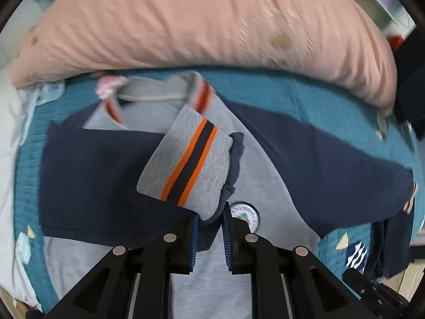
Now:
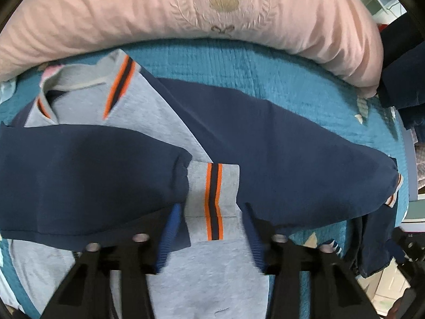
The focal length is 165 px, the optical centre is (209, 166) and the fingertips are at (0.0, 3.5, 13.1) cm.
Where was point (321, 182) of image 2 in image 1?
[350, 190]
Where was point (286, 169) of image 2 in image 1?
[324, 180]
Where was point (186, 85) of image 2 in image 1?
[252, 110]
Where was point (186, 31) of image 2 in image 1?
[248, 62]
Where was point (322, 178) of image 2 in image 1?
[351, 186]
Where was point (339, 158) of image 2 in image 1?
[364, 170]
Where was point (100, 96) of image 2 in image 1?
[172, 110]
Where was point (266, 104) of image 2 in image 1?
[309, 126]
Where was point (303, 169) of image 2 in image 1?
[337, 178]
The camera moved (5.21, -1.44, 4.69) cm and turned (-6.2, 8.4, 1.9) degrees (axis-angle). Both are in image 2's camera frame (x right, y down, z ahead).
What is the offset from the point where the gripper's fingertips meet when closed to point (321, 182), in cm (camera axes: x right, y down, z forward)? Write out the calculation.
Same point in image 1: (350, 190)
Lens distortion: too large to triangulate
Depth ≈ 19.1 cm
Right of the camera ≈ 15.6 cm
Down from the camera ≈ 2.3 cm
Offset = (right, down, depth) − fingertips = (15.6, 2.3, 19.1) − (0.0, 3.5, 13.1) = (15.6, -1.2, 6.0) cm
Would the fingertips close on that exact spot? no
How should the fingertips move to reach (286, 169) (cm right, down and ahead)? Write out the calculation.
Same point in image 1: (324, 180)
Lens distortion: too large to triangulate
Depth ≈ 18.3 cm
Right of the camera ≈ 9.3 cm
Down from the camera ≈ 0.4 cm
Offset = (right, down, depth) − fingertips = (9.3, 0.4, 18.3) − (0.0, 3.5, 13.1) = (9.3, -3.1, 5.2) cm
Would the fingertips close on that exact spot? no
